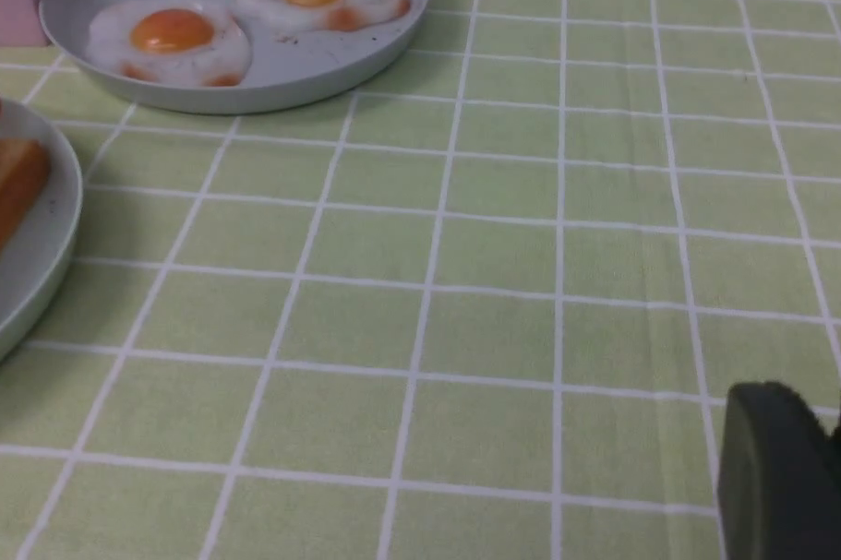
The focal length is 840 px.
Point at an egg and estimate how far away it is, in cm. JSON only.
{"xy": [168, 41], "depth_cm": 39.7}
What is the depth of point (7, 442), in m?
0.253
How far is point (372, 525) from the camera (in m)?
0.238
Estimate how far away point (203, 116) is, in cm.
37.2
